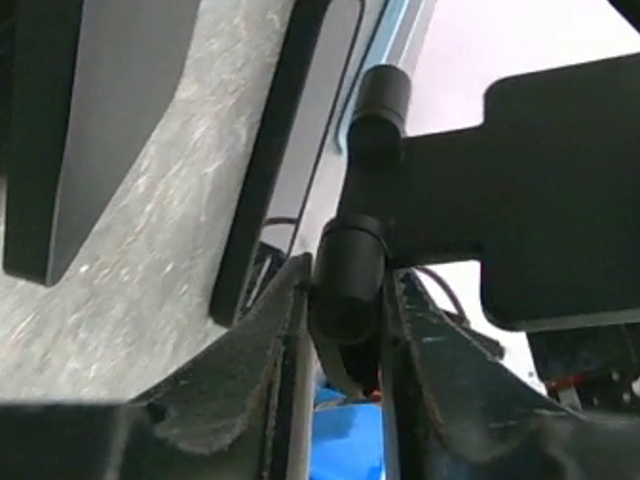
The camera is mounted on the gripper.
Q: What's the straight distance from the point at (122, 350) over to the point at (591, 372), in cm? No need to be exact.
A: 25 cm
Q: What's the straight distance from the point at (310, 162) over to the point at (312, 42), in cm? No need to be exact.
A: 8 cm
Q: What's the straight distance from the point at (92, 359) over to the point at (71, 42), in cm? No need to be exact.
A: 13 cm
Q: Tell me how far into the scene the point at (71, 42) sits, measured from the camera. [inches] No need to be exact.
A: 4 in
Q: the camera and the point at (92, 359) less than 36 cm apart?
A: yes
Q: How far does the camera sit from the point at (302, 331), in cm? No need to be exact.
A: 12 cm
